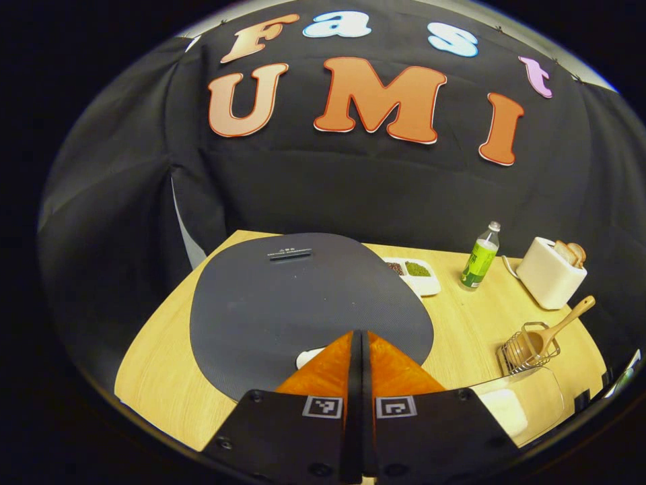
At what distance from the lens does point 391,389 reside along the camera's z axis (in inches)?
2.86

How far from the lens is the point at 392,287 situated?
0.691 feet

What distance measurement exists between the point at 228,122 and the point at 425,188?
0.707m

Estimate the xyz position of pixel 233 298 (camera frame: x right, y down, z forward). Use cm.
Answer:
(-9.1, 6.1, 19.6)

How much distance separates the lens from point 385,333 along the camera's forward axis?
163 mm

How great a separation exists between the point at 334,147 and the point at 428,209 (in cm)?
36.6

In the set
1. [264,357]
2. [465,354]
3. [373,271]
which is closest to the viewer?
[264,357]

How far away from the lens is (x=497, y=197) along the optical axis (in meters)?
0.531

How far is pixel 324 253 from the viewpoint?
0.263 meters

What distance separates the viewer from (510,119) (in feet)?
1.219

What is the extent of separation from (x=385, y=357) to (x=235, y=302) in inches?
5.88

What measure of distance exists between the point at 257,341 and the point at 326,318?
6.6 centimetres

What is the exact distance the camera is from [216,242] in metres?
0.977

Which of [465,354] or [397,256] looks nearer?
[465,354]

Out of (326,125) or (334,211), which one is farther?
(334,211)

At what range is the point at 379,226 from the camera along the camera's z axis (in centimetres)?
69.0

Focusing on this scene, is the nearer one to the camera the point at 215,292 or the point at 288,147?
the point at 215,292

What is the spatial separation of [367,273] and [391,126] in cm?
50.2

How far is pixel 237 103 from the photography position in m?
0.534

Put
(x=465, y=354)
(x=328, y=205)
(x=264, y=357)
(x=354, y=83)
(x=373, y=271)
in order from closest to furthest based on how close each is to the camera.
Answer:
(x=264, y=357) < (x=373, y=271) < (x=465, y=354) < (x=354, y=83) < (x=328, y=205)

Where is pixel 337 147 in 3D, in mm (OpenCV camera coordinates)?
(33, -310, 567)

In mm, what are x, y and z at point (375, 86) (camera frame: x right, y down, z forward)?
(120, -490, 431)

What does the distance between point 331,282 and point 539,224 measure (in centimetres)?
88.3
